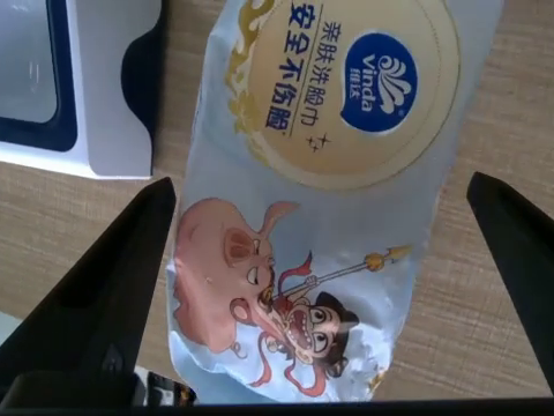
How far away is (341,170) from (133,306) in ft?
0.212

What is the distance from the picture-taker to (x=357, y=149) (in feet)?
0.346

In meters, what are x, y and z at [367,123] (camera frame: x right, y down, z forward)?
(0.025, -0.024, 0.105)

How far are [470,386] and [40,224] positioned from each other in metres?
0.304

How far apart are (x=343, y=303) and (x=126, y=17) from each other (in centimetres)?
17.0

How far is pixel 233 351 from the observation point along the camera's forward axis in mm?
117

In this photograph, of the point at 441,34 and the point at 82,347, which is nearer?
the point at 82,347

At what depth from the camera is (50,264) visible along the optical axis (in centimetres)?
28.3

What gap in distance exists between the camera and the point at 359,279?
0.343 ft

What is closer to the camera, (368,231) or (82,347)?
(82,347)

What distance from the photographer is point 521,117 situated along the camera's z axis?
7.25 inches

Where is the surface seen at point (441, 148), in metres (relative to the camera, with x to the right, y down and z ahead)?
(0.045, -0.016, 0.101)

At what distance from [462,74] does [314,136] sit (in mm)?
43

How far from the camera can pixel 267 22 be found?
0.107 meters

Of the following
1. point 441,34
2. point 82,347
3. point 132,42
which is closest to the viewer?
point 82,347

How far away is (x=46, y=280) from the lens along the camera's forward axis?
28.6 centimetres

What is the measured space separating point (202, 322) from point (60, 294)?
0.158 ft

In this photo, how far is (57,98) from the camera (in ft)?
0.577

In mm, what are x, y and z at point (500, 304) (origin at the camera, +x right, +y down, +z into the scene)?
(121, 52, 199)

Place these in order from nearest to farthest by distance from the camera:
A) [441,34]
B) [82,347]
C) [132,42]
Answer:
[82,347] → [441,34] → [132,42]

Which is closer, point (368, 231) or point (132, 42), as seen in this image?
point (368, 231)

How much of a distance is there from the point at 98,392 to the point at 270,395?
0.237 ft

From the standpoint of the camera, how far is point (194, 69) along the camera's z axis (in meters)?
0.221
